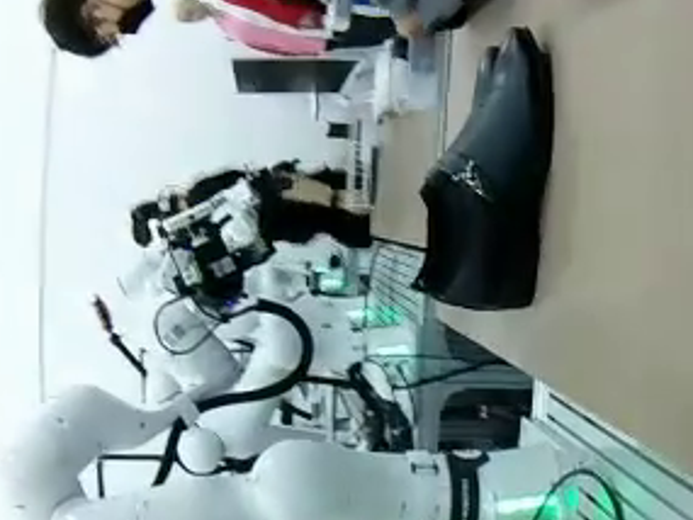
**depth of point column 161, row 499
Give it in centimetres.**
101.1 centimetres

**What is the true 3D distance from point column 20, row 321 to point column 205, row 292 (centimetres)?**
396.1 centimetres

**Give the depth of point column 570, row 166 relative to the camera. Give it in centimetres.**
73.3 centimetres

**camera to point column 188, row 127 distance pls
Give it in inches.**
198.4 inches

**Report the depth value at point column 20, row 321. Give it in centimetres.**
485.3 centimetres

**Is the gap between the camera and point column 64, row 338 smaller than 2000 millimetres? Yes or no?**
no

